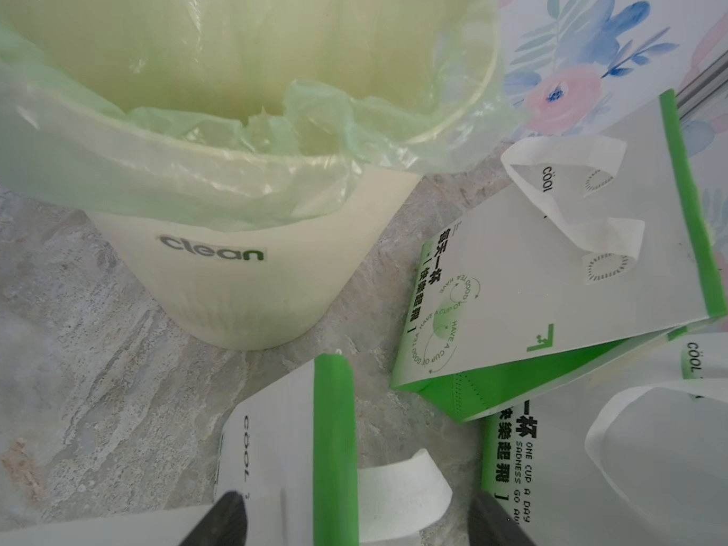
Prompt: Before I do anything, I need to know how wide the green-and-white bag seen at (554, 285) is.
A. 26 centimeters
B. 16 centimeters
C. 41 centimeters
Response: A. 26 centimeters

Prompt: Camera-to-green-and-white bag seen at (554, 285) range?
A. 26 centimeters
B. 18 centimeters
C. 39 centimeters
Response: A. 26 centimeters

